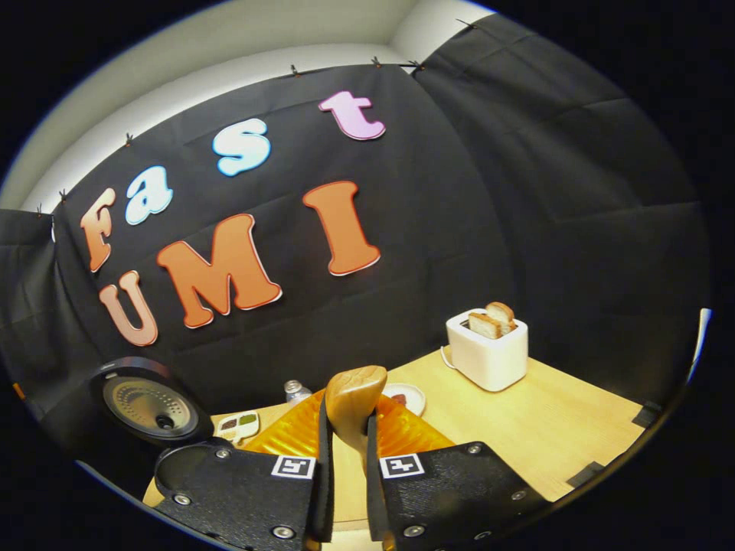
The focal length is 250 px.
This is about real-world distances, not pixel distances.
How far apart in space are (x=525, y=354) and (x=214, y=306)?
2.848ft

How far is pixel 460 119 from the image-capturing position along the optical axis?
0.723 m

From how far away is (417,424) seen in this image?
0.095 meters

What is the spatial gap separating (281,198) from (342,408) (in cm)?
71.6

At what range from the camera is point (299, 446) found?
2.89 inches

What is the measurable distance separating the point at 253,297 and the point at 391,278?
1.434ft

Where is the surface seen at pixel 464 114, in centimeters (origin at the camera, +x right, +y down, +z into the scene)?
(39.3, -70.1, 69.5)

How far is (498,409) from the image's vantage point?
40.3 cm

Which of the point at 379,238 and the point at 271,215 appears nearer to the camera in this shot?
the point at 271,215

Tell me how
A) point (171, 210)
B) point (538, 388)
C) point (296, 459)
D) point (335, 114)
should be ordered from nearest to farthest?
point (296, 459)
point (538, 388)
point (171, 210)
point (335, 114)

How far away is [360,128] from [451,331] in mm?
791

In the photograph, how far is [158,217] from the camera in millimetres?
587

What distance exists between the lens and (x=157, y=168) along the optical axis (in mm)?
564

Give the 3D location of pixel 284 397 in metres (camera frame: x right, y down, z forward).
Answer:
(-0.285, 0.492, 0.731)

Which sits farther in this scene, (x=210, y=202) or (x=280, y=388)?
(x=280, y=388)

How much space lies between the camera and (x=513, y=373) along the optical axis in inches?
17.11

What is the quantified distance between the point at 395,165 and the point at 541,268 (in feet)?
2.111

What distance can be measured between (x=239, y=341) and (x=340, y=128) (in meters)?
0.879

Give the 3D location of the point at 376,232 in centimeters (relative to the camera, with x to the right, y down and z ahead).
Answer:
(2.9, -15.2, 75.1)

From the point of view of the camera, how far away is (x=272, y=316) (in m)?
0.704

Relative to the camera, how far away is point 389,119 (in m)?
0.728

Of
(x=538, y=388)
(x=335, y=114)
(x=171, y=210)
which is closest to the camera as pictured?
(x=538, y=388)

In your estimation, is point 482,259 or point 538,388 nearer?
point 538,388
